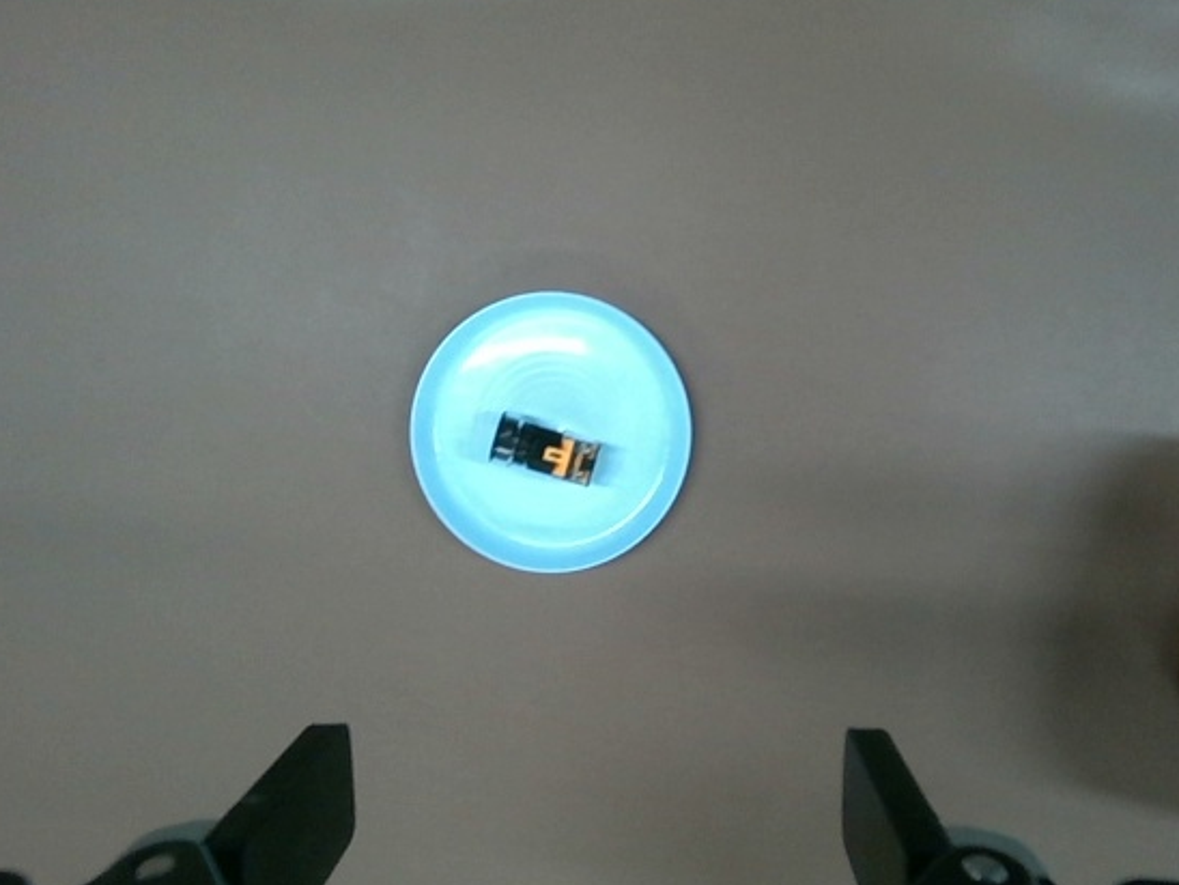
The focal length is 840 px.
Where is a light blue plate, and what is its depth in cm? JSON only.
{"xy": [564, 362], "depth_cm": 56.2}
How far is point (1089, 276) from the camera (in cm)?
55.7
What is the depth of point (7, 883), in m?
0.10
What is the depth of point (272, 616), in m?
0.58
